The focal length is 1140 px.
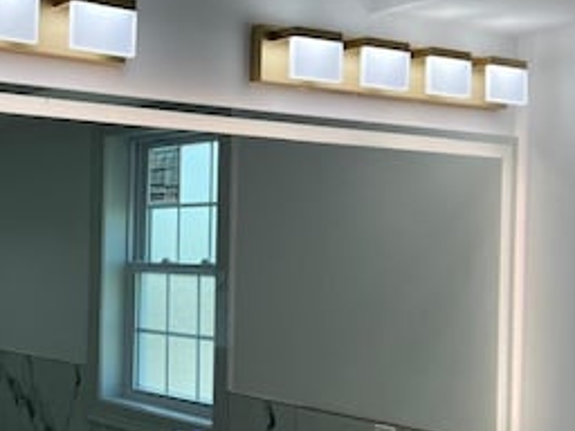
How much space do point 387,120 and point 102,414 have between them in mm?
999

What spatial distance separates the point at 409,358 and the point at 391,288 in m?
0.17

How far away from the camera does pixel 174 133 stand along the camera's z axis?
88.6 inches

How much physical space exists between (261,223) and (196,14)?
1.46 feet

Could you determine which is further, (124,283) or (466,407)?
(466,407)

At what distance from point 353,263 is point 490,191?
0.48 m

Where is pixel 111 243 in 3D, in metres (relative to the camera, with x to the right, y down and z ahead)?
(-0.34, 0.05, 2.15)

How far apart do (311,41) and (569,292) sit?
3.00 ft

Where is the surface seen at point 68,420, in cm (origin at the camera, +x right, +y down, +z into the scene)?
(-40, 38, 206)

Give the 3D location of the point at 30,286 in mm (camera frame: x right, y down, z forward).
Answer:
(-467, 128, 2031)

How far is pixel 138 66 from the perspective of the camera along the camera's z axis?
221 centimetres

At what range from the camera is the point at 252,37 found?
7.85 ft

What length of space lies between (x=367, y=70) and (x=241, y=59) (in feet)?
1.03

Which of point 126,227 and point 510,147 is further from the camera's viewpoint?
point 510,147

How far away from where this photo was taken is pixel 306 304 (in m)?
2.49

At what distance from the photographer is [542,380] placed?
2.85 metres

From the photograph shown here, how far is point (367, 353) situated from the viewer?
261 cm

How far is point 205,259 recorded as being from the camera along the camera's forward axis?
90.5 inches

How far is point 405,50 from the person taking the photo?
2.61m

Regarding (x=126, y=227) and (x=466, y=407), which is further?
(x=466, y=407)

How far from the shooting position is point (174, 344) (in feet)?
7.39
